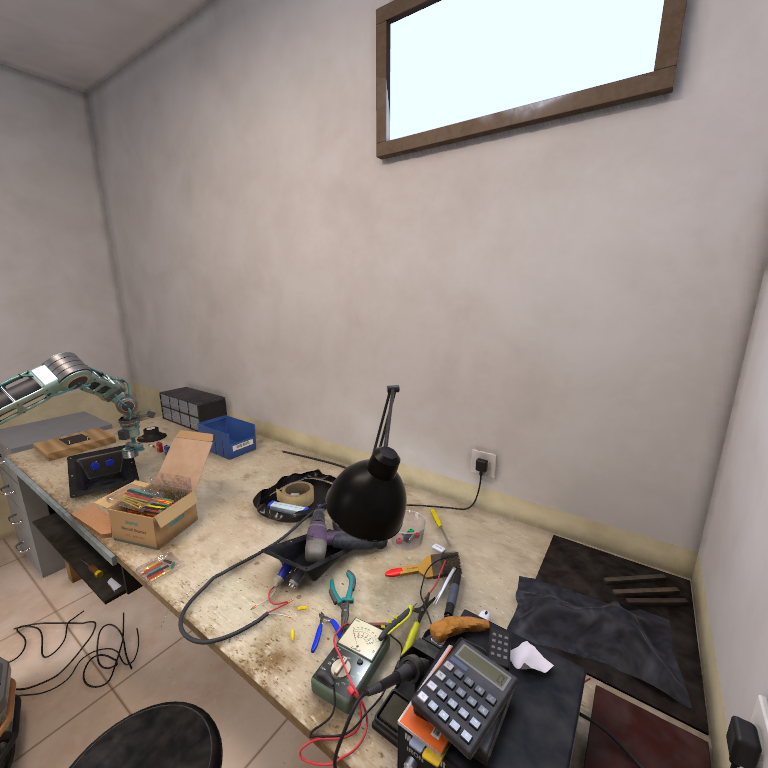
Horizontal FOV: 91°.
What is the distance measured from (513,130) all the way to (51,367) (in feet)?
4.809

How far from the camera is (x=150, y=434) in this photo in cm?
188.1

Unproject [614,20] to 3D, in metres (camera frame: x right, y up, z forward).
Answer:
(0.520, 0.820, 0.853)

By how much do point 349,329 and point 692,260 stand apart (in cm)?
104.4

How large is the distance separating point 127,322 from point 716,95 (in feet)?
9.983

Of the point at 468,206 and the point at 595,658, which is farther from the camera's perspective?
the point at 468,206

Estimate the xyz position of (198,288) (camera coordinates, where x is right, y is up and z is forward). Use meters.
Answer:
(-0.990, 0.510, 2.019)

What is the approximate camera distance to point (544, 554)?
42.41 inches

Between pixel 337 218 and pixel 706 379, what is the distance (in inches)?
48.30

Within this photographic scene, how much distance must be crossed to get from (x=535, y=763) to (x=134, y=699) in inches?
61.30

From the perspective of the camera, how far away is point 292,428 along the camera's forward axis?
1.801m

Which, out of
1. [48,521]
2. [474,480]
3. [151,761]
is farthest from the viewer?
[48,521]

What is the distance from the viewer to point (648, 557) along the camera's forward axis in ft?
3.400

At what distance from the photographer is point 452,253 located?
1183 mm

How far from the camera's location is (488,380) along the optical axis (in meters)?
1.198

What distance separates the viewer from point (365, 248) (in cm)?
136.4

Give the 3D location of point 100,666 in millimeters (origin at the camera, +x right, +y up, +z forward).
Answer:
(-1119, -1115, 1493)

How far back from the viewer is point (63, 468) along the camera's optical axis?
62.52 inches

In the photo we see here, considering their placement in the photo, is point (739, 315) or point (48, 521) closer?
point (739, 315)

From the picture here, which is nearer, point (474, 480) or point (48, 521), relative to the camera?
point (474, 480)

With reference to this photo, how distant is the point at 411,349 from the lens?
1.338 m

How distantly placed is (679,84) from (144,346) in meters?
2.829

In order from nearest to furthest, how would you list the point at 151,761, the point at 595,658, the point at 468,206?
1. the point at 595,658
2. the point at 151,761
3. the point at 468,206
